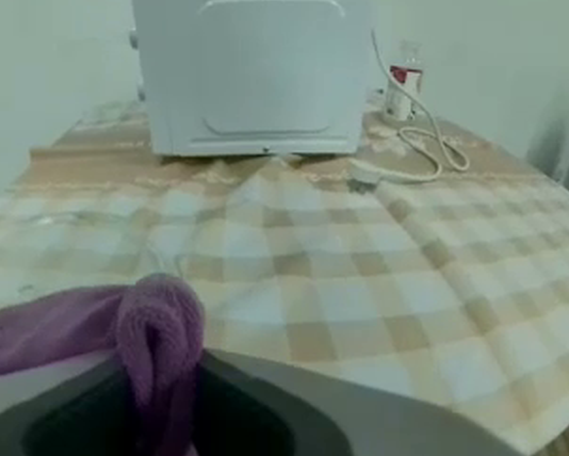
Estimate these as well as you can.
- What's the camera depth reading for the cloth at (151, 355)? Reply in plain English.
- Its depth is about 0.080 meters.
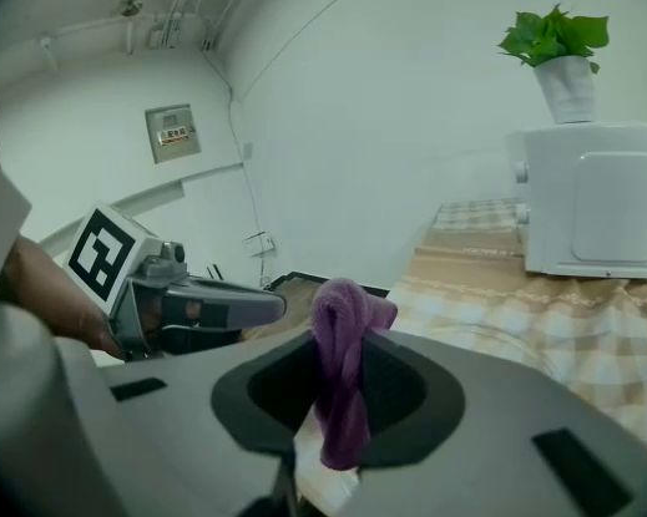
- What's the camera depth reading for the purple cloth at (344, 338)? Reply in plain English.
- Its depth is about 0.090 meters.
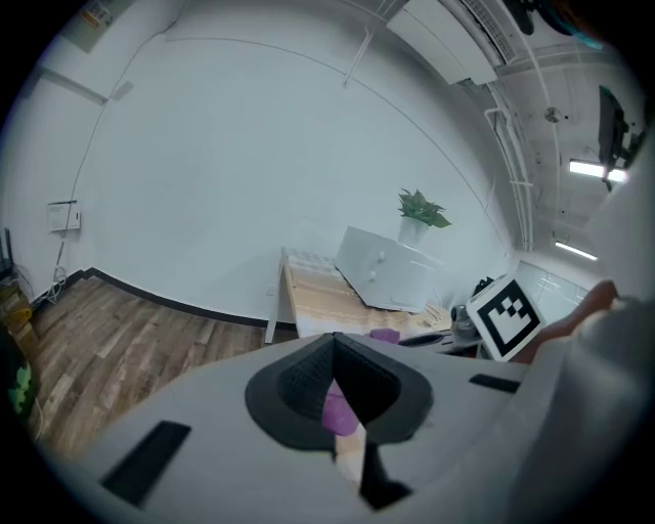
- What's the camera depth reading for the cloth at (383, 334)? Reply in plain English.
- Its depth is about 0.185 meters.
